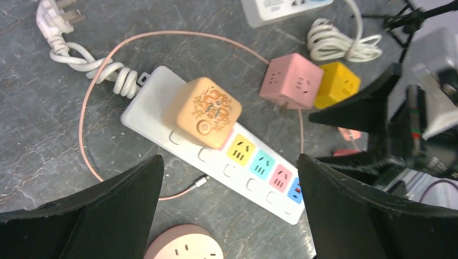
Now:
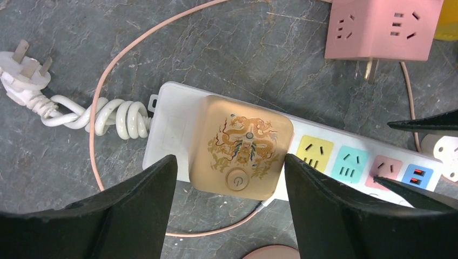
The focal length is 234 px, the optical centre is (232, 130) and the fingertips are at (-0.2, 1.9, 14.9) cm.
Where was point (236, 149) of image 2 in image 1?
[208, 108]
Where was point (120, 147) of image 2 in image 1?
[101, 101]
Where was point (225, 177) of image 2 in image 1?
[197, 123]
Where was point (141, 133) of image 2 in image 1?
[130, 93]
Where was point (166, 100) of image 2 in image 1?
[159, 76]
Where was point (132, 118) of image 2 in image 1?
[130, 80]
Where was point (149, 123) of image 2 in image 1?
[137, 90]
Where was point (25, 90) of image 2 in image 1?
[55, 27]
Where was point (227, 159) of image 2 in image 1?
[202, 112]
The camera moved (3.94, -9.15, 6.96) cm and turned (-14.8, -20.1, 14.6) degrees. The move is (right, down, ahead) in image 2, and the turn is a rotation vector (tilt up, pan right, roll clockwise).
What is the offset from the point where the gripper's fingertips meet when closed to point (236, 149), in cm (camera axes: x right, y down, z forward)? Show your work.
Same point in image 1: (208, 108)
Lens distortion: small
Corrected for the turn = (208, 108) rotated by (14.8, 20.1, -14.6) degrees = (278, 39)
Parallax in y = 39 - 149 = -110 px
Pixels from centre = 39 - 130 = -91 px
Depth = (focal length · move down - pixels from centre · move ahead) / parallax = (234 · (-9.15) - (-91) · 6.96) / (-110) = (-2141.1 - (-633.36)) / (-110) = -1507.74 / (-110) = 13.7 cm
Right of the camera = (x - centre x) · depth / focal length = (236 - 232) · 13.7 / 234 = 0.2 cm
Down from the camera = (y - centre y) · depth / focal length = (149 - 130) · 13.7 / 234 = 1.1 cm
Offset = (right, down, depth) - fingertips = (0.2, 1.1, 13.7) - (-0.2, 1.9, 14.9) = (0.4, -0.8, -1.2) cm
Is that point where the fingertips would close? maybe
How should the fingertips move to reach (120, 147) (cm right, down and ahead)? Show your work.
Same point in image 1: (101, 101)
Lens distortion: small
Corrected for the turn = (101, 101) rotated by (14.8, 20.1, -14.6) degrees = (180, 66)
Parallax in y = 66 - 147 = -81 px
Pixels from centre = 66 - 130 = -64 px
Depth = (focal length · move down - pixels from centre · move ahead) / parallax = (234 · (-9.15) - (-64) · 6.96) / (-81) = (-2141.1 - (-445.44)) / (-81) = -1695.66 / (-81) = 20.9 cm
Right of the camera ≈ -10.2 cm
Down from the camera ≈ 1.5 cm
Offset = (right, down, depth) - fingertips = (-10.2, 1.5, 20.9) - (-0.2, 1.9, 14.9) = (-10.0, -0.4, 6.0) cm
Is that point where the fingertips would close? no
